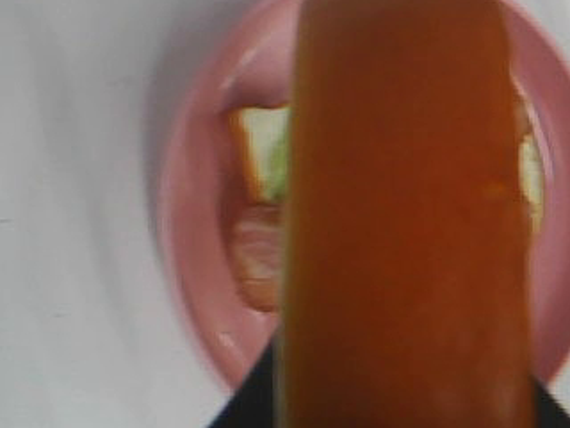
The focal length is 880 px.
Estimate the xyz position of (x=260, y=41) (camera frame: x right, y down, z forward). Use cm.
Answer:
(-1.0, -6.9, 35.0)

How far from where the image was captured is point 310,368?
2.58 inches

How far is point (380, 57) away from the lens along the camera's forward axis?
0.07 m

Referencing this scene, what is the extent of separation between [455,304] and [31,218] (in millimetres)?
289

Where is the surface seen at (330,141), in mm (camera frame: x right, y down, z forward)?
(3, -5, 65)

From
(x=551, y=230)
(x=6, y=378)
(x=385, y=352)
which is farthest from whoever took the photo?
(x=551, y=230)

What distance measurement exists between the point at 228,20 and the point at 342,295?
0.31 metres

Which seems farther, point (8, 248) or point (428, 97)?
point (8, 248)

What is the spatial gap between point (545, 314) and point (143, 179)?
0.625 feet

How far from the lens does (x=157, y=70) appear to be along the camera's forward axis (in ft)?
1.15

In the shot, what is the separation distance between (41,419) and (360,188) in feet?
0.97

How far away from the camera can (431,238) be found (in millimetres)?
64

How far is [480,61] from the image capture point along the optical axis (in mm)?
66

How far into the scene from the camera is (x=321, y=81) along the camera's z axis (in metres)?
0.07

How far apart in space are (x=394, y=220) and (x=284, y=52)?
302 millimetres

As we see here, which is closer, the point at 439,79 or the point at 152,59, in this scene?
the point at 439,79

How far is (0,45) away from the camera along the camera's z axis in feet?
1.08

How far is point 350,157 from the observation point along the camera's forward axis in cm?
6.5

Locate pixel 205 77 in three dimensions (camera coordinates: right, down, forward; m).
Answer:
(-0.030, -0.051, 0.333)

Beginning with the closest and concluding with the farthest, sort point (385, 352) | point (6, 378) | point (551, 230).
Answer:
point (385, 352), point (6, 378), point (551, 230)

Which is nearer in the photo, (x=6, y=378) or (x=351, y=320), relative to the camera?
(x=351, y=320)

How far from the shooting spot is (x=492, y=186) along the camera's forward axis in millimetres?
64

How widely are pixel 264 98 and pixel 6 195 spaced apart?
4.04 inches
